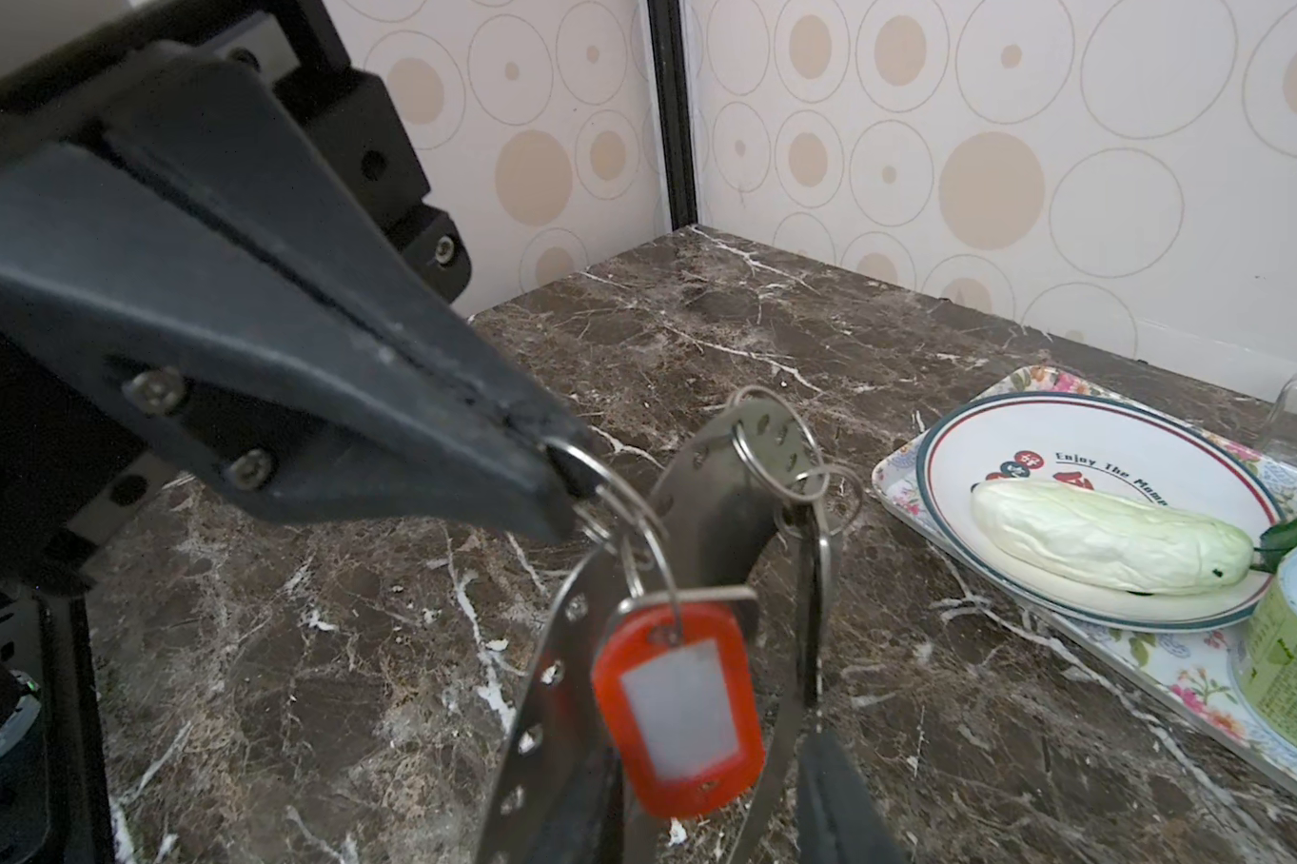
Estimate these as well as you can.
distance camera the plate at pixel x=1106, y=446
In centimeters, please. 44.0 centimeters from the camera.
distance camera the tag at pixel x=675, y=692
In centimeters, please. 8.8 centimeters from the camera.
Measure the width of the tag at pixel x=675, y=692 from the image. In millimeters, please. Roughly 22 millimeters.
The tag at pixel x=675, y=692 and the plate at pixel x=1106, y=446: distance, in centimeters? It's about 44.9 centimeters.
